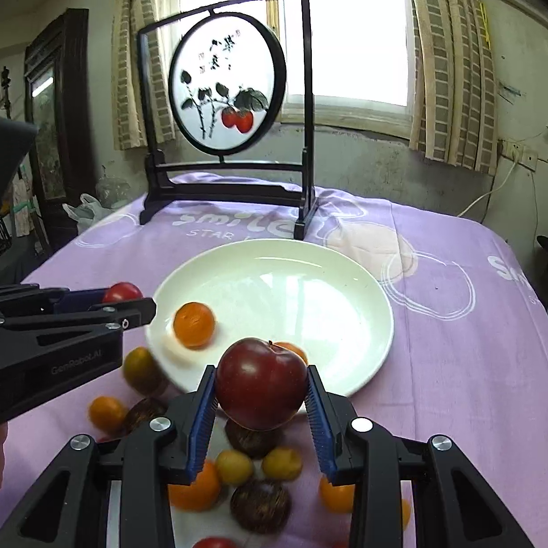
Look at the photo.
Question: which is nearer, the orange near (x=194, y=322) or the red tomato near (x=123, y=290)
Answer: the red tomato

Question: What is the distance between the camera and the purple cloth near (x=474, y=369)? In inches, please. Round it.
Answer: 9 inches

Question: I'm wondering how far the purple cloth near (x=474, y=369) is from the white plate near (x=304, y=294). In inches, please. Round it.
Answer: 9 inches

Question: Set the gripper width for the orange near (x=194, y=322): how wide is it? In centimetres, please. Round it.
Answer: 4 centimetres

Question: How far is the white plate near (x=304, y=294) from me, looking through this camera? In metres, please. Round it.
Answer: 0.33 metres

